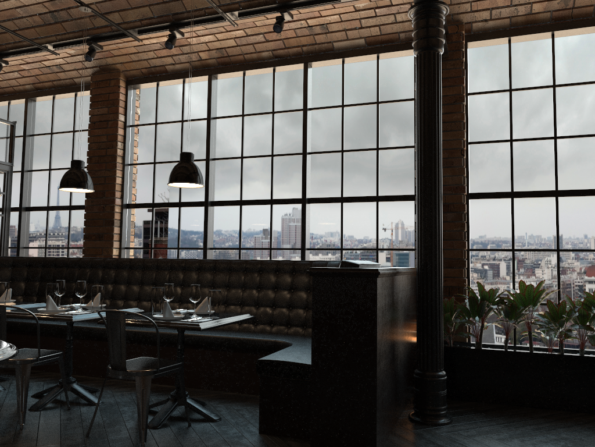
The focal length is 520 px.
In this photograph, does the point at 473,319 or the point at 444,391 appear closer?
the point at 444,391

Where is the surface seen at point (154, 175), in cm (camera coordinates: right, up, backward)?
(-179, 60, -648)

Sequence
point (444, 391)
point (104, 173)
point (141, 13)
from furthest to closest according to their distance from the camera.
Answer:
1. point (104, 173)
2. point (141, 13)
3. point (444, 391)

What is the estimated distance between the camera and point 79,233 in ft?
22.4

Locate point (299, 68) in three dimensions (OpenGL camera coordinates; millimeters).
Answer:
(23, 1771, -5916)

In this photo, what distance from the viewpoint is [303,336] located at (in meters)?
4.73

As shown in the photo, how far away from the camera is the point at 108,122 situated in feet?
21.6

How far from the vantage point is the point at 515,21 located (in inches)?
198

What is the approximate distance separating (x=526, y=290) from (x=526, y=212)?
889 millimetres

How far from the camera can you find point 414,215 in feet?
17.5

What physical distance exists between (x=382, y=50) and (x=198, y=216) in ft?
9.30

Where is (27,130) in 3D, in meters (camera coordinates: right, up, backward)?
(-3.79, 1.31, -7.21)

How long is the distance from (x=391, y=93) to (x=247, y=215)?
211cm

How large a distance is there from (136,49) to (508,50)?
4.17 m

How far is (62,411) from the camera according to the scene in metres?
4.03

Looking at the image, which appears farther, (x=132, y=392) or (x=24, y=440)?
(x=132, y=392)

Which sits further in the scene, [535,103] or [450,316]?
[535,103]

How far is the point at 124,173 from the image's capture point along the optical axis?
258 inches

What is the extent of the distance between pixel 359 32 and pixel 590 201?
2822mm

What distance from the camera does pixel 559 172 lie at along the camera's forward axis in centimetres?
490

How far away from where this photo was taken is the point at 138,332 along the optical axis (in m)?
5.04

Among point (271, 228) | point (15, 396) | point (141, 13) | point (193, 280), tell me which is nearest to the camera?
point (15, 396)

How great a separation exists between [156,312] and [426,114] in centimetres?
267
